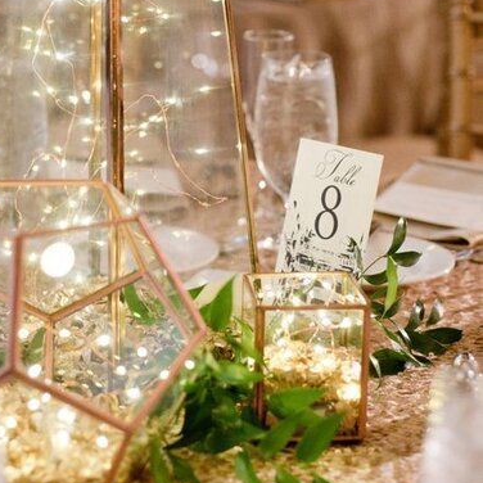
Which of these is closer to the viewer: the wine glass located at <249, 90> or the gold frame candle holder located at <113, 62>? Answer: the gold frame candle holder
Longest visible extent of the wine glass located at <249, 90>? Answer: 0.21 meters
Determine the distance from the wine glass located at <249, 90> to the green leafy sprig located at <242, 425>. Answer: 0.70 meters
